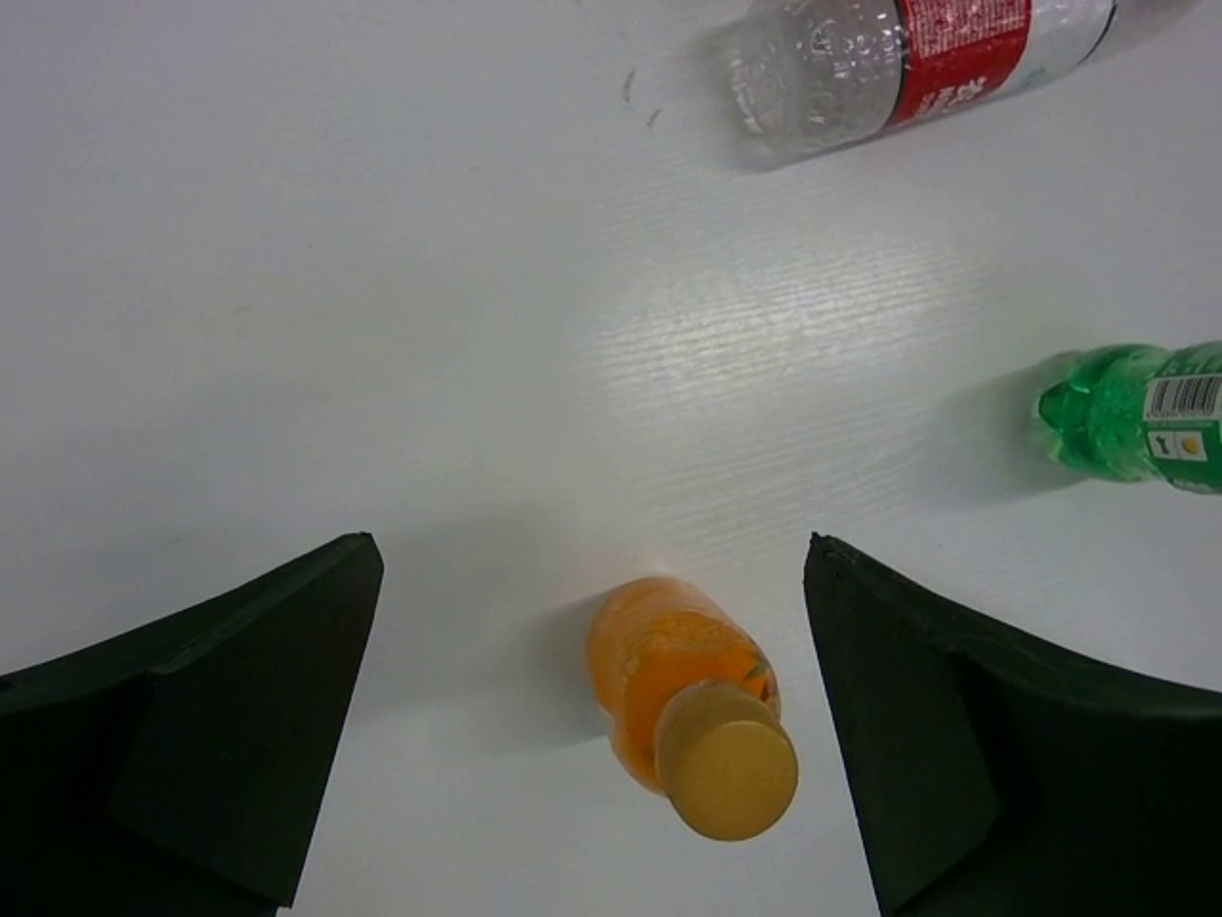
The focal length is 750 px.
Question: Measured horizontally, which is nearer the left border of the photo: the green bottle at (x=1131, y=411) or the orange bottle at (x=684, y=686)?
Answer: the orange bottle

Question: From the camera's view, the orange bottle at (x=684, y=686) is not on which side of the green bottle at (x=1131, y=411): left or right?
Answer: right

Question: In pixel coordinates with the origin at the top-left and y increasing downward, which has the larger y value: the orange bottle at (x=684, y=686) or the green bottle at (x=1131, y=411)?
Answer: the orange bottle

